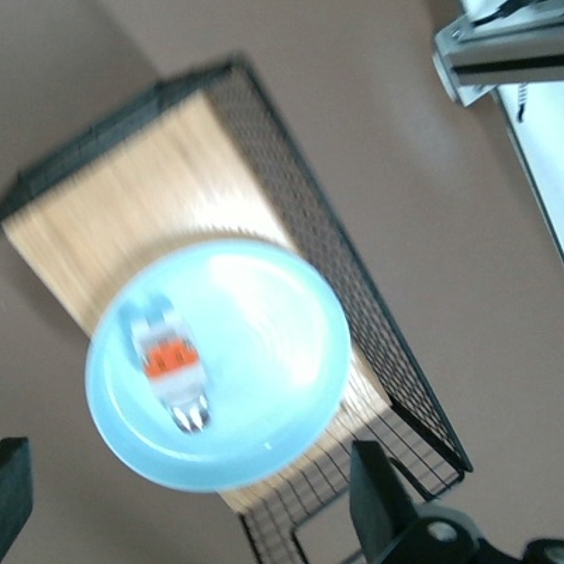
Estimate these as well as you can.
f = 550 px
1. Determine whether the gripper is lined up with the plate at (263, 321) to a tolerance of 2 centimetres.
No
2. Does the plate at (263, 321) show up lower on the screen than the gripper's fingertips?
No
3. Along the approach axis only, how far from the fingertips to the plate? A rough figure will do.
Approximately 23 centimetres
